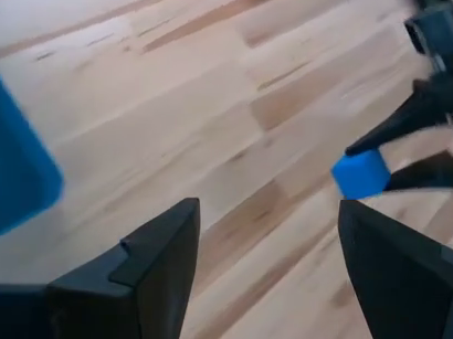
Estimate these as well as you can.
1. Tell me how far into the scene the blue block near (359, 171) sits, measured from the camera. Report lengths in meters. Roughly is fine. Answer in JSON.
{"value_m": 0.28}
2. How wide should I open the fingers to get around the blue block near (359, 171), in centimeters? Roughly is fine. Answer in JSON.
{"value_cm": 4}
